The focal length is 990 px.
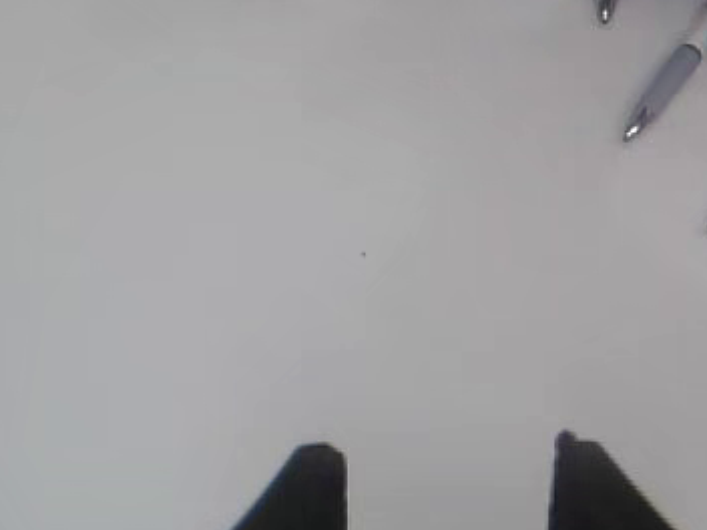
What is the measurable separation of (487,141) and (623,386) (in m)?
0.118

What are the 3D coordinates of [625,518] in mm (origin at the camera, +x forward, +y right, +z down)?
(96, 27, 25)

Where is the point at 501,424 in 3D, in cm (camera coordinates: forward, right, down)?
(37.2, 5.6, 6.1)

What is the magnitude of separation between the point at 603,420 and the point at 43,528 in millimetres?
207

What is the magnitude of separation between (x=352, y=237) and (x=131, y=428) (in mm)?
111

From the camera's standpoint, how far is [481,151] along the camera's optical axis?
0.417m

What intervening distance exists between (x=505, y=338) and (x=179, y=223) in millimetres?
138

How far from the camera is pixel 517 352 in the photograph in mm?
383

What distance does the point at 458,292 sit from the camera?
1.289 feet

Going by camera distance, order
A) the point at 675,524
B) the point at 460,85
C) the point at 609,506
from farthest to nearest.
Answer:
the point at 460,85
the point at 675,524
the point at 609,506

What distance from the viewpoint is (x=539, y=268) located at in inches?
15.61

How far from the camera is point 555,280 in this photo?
0.395 m

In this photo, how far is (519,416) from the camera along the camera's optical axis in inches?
14.71

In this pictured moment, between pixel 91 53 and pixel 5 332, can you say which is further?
pixel 91 53

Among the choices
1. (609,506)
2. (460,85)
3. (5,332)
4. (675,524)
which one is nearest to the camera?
(609,506)

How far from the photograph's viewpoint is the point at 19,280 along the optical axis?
394 mm

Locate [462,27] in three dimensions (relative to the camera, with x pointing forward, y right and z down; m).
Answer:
(0.441, 0.049, -0.107)

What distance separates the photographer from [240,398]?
377 millimetres

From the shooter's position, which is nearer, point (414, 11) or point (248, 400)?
point (248, 400)

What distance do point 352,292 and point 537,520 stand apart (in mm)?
112

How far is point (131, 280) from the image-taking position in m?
0.394

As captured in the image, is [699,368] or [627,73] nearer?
[699,368]

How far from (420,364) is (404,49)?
145 mm
